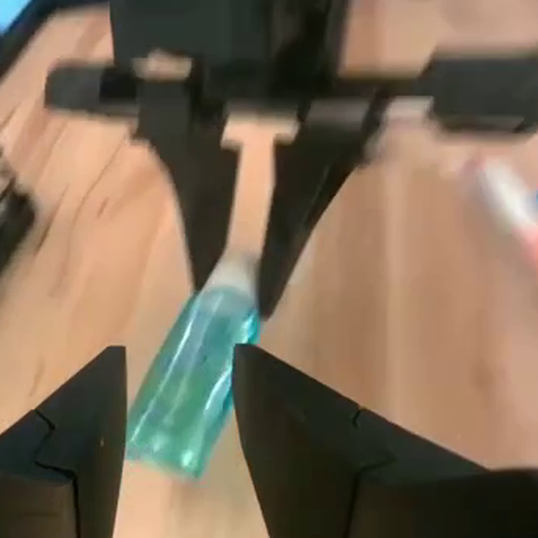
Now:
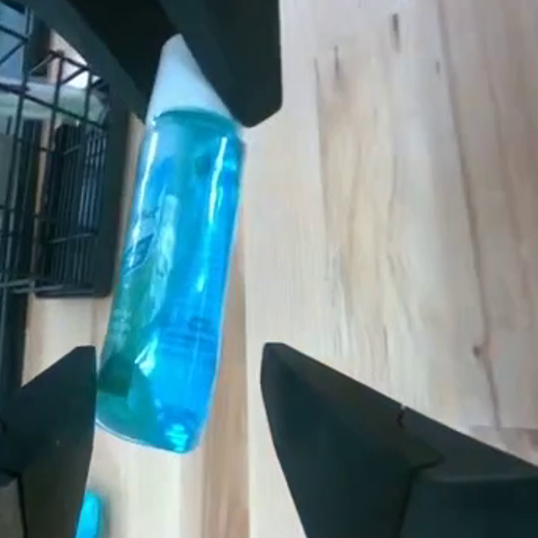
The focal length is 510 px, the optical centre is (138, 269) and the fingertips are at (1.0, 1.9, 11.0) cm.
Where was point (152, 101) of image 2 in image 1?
[216, 274]
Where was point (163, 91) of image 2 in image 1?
[229, 274]
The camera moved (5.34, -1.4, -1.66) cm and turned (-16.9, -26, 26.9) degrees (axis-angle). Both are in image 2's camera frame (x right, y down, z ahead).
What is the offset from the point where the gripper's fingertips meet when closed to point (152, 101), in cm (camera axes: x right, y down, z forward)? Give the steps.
Match in image 1: (216, 274)
Lens distortion: small
Corrected for the turn = (216, 274) rotated by (16.9, 26, -26.9) degrees = (446, -3)
Disparity in x = 446 − 152 = 294 px
Pixels from centre = 446 − 138 = 308 px
Depth = (focal length × move right − pixels from centre × move ahead) / disparity = (510 × 5.34 − 308 × (-1.66)) / 294 = (2723.4 − (-511.28)) / 294 = 3234.68 / 294 = 11.0 cm
Right of the camera = (x − centre x) × depth / focal length = (152 − 138) × 11.0 / 510 = 0.3 cm
Down from the camera = (y − centre y) × depth / focal length = (101 − 269) × 11.0 / 510 = -3.6 cm
From the fingertips = (right, down, depth) − fingertips = (0.3, -3.6, 11.0) − (1.0, 1.9, 11.0) = (-0.7, -5.5, 0.0) cm
Between the fingers? no
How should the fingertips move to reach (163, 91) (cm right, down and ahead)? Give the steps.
Match in image 1: (229, 274)
Lens distortion: small
Corrected for the turn = (229, 274) rotated by (16.9, 26, -26.9) degrees = (465, -13)
Disparity in x = 465 − 163 = 302 px
Pixels from centre = 465 − 138 = 327 px
Depth = (focal length × move right − pixels from centre × move ahead) / disparity = (510 × 5.34 − 327 × (-1.66)) / 302 = (2723.4 − (-542.82)) / 302 = 3266.22 / 302 = 10.8 cm
Right of the camera = (x − centre x) × depth / focal length = (163 − 138) × 10.8 / 510 = 0.5 cm
Down from the camera = (y − centre y) × depth / focal length = (91 − 269) × 10.8 / 510 = -3.8 cm
From the fingertips = (right, down, depth) − fingertips = (0.5, -3.8, 10.8) − (1.0, 1.9, 11.0) = (-0.5, -5.7, -0.2) cm
Between the fingers? no
